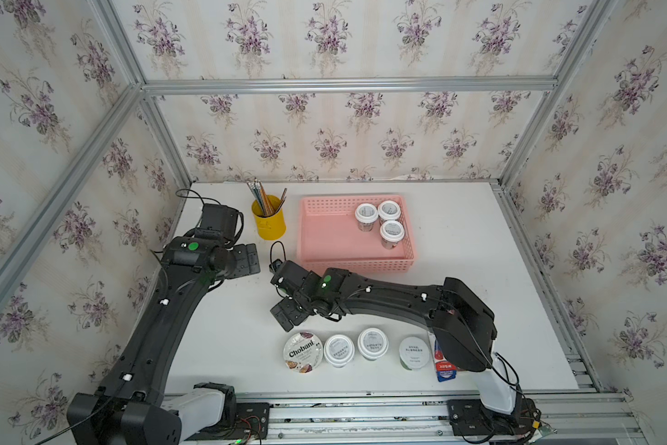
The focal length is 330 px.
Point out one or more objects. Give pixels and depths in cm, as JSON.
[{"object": "green rimmed yogurt cup", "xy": [413, 353], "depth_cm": 78.9}, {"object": "yellow metal pencil cup", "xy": [272, 226], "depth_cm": 100.2}, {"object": "pink plastic basket", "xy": [329, 236], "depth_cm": 110.3}, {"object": "Chobani yogurt cup", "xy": [303, 351], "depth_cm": 79.9}]
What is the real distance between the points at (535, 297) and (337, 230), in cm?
60.8
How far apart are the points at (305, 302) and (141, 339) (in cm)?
32.0
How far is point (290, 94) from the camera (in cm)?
102.3
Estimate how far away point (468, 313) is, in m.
0.533
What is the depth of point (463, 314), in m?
0.536
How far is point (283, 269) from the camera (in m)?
0.656
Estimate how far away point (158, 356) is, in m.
0.421
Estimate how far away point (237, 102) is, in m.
1.025
